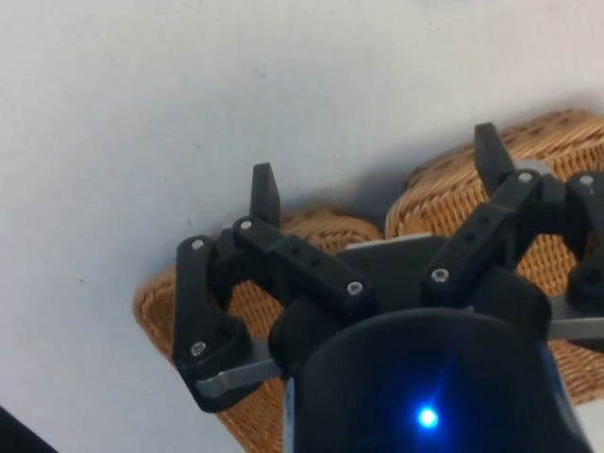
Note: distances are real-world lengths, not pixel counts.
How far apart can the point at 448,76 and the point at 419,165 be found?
7.0cm

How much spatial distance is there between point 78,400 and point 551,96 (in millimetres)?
526

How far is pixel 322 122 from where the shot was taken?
0.410 metres

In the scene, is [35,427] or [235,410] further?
[35,427]

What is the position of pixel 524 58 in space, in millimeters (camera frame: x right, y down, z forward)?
(147, -119, 386)

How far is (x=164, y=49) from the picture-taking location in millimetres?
373

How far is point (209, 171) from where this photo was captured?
432 mm

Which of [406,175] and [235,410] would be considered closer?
[406,175]

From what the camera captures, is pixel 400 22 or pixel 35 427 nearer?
pixel 400 22

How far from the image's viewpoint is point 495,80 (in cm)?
39.6

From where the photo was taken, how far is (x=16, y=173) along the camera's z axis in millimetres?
426

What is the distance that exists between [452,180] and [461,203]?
0.082 m

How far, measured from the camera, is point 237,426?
53.6 centimetres

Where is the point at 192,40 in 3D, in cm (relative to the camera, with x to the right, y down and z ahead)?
(-7.1, -12.6, 37.0)

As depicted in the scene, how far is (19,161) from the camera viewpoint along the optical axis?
0.420m

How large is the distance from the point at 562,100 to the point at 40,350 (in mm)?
499

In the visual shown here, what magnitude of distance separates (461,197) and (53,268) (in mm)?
338

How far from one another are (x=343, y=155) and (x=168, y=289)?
0.529 feet

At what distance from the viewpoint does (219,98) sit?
1.297ft

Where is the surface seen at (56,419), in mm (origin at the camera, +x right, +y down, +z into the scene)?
(-266, 196, 622)

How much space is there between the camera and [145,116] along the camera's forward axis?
1.318ft

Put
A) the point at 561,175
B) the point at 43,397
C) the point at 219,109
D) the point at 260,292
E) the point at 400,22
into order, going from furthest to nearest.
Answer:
the point at 43,397
the point at 260,292
the point at 561,175
the point at 219,109
the point at 400,22

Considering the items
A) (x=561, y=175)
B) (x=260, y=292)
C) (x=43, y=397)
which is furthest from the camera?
(x=43, y=397)
